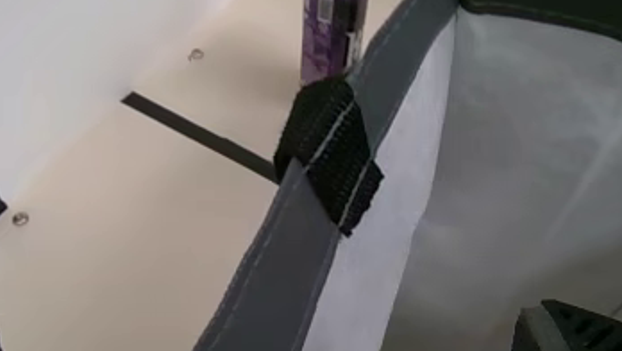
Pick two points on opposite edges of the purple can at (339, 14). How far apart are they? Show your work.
True span ≈ 5.3 cm
Edges: (305, 13), (366, 16)
Span in the image = sqrt((366 - 305)^2 + (16 - 13)^2) = 61 px
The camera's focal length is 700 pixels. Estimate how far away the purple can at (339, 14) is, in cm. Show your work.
Distance = focal length * true span / span in the image = 700 * 5.3 / 61 = 60.8 cm
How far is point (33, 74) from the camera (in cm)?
57.6
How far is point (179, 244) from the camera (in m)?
0.612
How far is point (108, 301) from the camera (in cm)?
58.0
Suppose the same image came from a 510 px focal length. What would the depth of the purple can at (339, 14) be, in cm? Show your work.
Distance = focal length * true span / span in the image = 510 * 5.3 / 61 = 44.3 cm
